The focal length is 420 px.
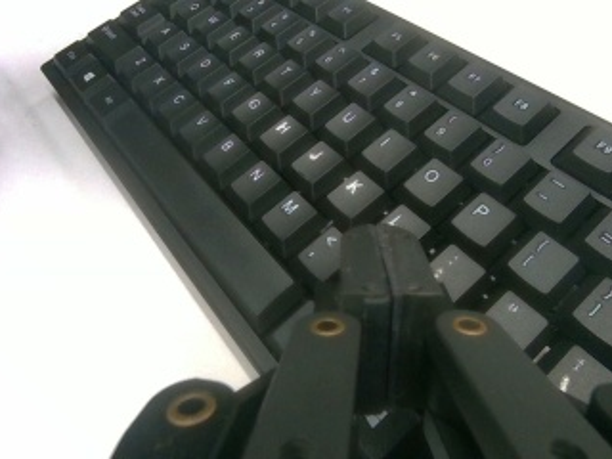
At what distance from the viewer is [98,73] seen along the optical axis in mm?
195

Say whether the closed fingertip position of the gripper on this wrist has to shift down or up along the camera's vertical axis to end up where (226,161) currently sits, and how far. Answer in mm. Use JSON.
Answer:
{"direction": "up", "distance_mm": 30}

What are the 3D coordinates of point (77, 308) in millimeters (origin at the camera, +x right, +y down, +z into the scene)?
(-82, 29, 155)

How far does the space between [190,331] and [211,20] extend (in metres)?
0.140

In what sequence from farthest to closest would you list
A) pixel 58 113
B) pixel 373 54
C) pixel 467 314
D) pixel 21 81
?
pixel 21 81, pixel 58 113, pixel 373 54, pixel 467 314

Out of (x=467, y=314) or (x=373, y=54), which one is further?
(x=373, y=54)

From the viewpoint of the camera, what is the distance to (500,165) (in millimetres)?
120

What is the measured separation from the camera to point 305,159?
13.9 centimetres

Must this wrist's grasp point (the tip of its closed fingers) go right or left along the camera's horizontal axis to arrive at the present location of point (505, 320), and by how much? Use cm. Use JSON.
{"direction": "right", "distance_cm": 3.2}

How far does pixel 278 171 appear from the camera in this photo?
0.145 metres

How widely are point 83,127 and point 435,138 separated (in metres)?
0.148

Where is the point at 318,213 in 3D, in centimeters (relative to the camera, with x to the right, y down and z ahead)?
(0.4, -0.5, 12.8)

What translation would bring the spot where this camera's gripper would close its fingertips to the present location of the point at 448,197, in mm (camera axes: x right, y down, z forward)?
(24, -16, 8)

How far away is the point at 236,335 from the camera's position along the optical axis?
0.397 feet

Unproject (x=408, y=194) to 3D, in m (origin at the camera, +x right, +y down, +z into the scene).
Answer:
(0.031, -0.011, 0.123)

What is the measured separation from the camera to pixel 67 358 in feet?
0.477

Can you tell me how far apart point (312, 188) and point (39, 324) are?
4.34 inches

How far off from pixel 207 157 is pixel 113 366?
0.076m

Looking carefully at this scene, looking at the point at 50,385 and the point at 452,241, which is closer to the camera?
the point at 452,241

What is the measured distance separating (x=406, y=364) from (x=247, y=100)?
119mm

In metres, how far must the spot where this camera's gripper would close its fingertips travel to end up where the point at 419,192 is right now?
0.026

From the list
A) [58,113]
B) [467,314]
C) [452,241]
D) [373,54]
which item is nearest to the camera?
[467,314]

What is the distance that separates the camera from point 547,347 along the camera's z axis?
0.095 meters

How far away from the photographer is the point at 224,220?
0.137m

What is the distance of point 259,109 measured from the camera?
0.156 metres

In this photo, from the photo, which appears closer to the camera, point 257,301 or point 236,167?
point 257,301
